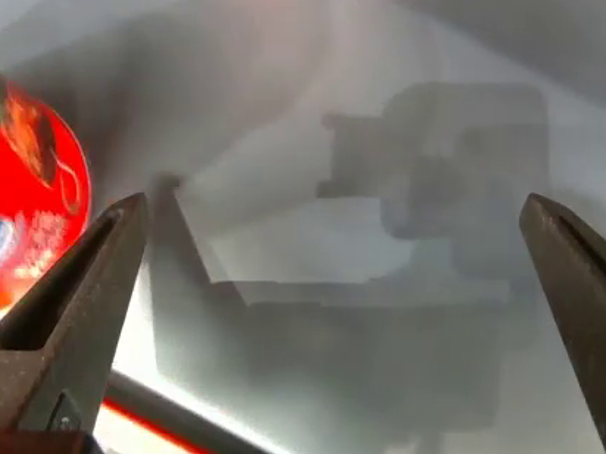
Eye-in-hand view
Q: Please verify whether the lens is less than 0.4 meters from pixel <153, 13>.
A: yes
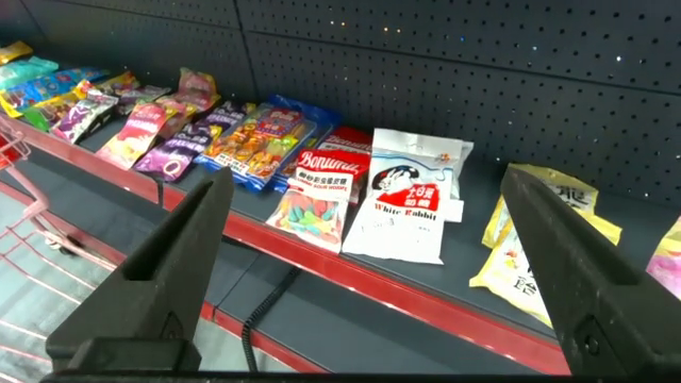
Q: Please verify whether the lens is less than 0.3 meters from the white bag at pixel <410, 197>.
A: no
